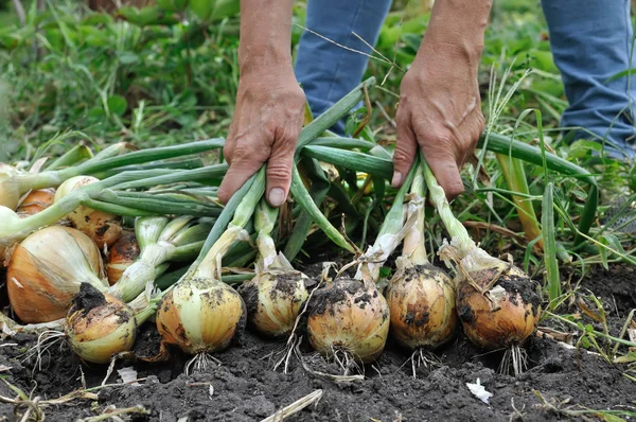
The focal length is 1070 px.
Do you know how wide the onion with roots at (487, 287) is?
(1) 2.5 inches
(2) 9.4 inches
(3) 1.3 inches
(4) 4.9 inches
1
Quick question, how long is the onion bulb at (51, 273)?
(1) 6.5 inches
(2) 2.4 inches
(3) 4.0 inches
3
Along the viewing direction, how far away is the onion bulb at (51, 273)?
(1) 40.6 inches
(2) 19.2 inches
1
